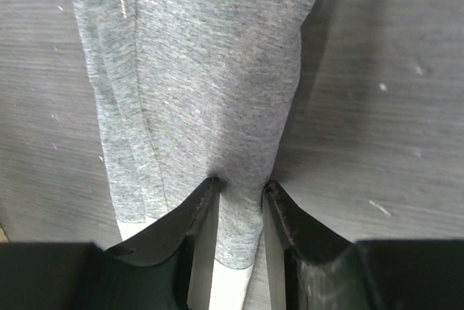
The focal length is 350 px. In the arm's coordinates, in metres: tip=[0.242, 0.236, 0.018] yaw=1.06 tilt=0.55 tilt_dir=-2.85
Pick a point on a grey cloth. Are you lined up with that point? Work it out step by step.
Grey cloth: at (191, 13)
Going straight down, the gripper lands at: (240, 184)
Gap right in the picture ≈ -0.017 m
Gap up in the picture ≈ 0.069 m
Picture right, in the arm's axes = (cos(yaw), sin(yaw)) = (cos(1.06), sin(1.06)) = (0.489, 0.872)
Picture up, in the arm's axes = (-sin(yaw), cos(yaw)) = (-0.872, 0.489)
Move = gap right × picture right + gap up × picture up = -0.017 × (0.489, 0.872) + 0.069 × (-0.872, 0.489) = (-0.068, 0.019) m
Goal = tip + move = (0.242, 0.236) + (-0.068, 0.019) = (0.174, 0.255) m
Length of the move = √((-0.068)² + 0.019²) = 0.071 m
Lined up (within 0.02 m)? 0.071 ≥ 0.02, so no
